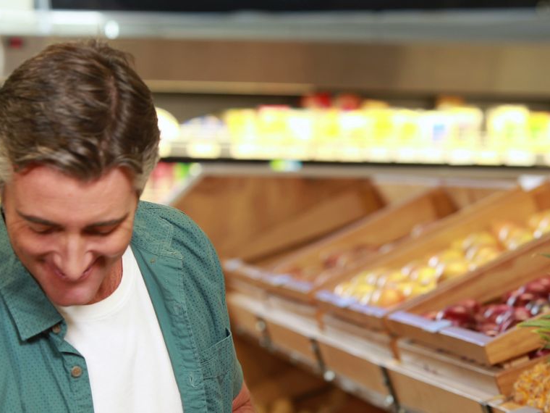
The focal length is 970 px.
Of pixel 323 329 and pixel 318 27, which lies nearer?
pixel 323 329

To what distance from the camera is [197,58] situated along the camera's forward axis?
6.44 m

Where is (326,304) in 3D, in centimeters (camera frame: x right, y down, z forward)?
(17, 32, 317)

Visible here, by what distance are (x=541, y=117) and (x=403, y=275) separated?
151 inches

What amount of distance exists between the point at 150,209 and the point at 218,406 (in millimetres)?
337

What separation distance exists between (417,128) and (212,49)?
4.82 feet

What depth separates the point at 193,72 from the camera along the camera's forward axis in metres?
6.45

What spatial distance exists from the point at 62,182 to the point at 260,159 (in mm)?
5451

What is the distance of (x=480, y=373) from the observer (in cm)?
224

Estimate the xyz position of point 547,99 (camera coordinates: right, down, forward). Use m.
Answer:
(1.98, -0.78, 7.11)

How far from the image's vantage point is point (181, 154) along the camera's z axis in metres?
6.47

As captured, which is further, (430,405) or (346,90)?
(346,90)

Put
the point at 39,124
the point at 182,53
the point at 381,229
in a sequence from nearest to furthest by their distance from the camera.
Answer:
the point at 39,124 < the point at 381,229 < the point at 182,53

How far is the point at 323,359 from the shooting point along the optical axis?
124 inches

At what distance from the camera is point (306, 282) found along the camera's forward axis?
352 centimetres

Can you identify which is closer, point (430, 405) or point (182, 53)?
point (430, 405)

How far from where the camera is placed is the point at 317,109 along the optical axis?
6.67 meters

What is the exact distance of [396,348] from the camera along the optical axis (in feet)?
8.88

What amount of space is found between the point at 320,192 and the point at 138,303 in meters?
3.16

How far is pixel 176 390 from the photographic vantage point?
1433 mm

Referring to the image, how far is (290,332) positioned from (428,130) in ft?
11.4

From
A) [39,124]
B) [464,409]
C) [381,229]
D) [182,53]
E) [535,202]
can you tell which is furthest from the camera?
[182,53]

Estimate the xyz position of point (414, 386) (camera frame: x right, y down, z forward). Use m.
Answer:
(0.36, 0.46, 2.49)
